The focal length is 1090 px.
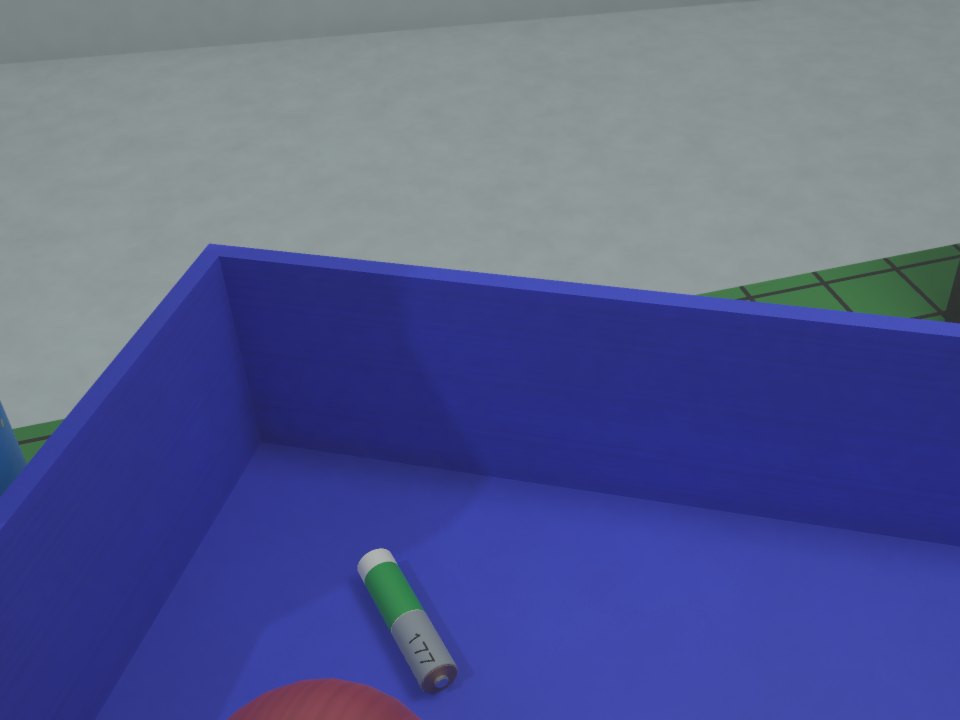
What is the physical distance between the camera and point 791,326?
277mm

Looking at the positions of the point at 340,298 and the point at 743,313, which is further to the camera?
the point at 340,298

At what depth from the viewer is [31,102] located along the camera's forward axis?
7.144 feet

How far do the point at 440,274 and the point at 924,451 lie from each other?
13.8 centimetres

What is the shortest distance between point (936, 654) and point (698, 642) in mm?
60

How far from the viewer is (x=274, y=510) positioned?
0.33 metres

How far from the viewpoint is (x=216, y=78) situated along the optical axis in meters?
2.23

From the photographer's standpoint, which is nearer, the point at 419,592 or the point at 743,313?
the point at 743,313

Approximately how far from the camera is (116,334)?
1.55 m

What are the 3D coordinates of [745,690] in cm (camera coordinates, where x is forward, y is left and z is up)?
(27.4, -6.7, -8.3)

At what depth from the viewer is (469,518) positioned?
325 millimetres

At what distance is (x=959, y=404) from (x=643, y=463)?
8.7 cm

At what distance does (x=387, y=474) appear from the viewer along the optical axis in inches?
13.43

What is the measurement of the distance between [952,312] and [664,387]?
5.76 inches

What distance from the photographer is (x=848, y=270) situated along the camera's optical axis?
422mm

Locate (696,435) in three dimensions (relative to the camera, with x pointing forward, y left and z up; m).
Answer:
(0.307, -0.061, -0.021)

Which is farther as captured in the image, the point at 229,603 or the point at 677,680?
the point at 229,603

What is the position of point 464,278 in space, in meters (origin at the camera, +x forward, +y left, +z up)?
(0.296, 0.004, 0.022)

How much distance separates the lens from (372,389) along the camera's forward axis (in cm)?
32.8

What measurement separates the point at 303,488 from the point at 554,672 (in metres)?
0.10

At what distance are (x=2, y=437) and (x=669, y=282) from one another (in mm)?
1399
